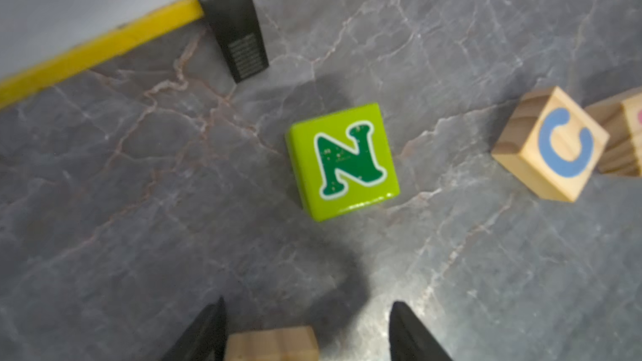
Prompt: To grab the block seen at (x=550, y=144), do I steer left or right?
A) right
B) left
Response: A

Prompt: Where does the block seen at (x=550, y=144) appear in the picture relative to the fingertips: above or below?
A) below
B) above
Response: B

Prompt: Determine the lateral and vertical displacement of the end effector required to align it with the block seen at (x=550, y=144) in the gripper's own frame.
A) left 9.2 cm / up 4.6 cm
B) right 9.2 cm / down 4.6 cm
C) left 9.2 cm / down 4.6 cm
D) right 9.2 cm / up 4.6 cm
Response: D

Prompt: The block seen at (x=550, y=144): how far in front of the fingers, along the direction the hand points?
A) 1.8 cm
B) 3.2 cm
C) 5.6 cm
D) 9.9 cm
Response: B

